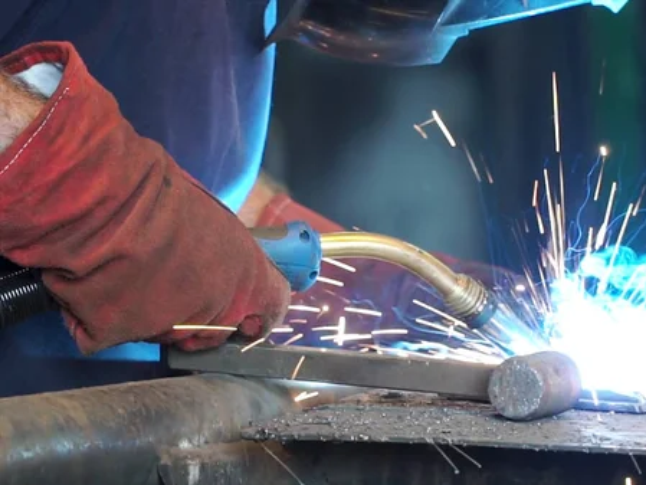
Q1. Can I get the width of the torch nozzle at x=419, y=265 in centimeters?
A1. 2.0 cm.

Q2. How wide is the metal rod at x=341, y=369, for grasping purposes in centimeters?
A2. 2.3 cm.

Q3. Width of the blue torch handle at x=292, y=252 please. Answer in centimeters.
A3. 3.9 cm.

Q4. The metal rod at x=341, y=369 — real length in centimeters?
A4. 23.1 cm.

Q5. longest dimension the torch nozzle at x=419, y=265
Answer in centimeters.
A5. 15.1 cm.

